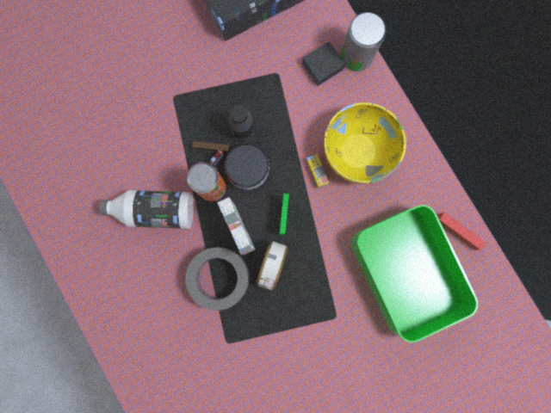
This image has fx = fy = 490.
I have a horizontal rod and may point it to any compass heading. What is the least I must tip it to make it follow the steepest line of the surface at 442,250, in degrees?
89°
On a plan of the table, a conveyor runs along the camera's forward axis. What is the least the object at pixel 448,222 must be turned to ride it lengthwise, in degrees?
55°
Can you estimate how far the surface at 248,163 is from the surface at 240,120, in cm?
10.1 centimetres
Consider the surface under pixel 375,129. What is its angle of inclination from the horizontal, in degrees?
48°
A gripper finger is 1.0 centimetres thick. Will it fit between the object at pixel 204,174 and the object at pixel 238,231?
yes
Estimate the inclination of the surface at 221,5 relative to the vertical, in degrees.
90°
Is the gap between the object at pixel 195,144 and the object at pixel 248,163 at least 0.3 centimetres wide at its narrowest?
yes
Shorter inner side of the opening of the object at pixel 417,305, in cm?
14.7 centimetres
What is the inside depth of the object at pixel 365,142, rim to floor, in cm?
7.5 centimetres
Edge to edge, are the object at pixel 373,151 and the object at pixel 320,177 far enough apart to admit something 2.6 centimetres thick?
no
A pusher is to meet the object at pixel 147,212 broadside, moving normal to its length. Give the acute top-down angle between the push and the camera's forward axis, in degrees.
2°
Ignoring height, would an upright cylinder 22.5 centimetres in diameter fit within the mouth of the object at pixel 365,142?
no
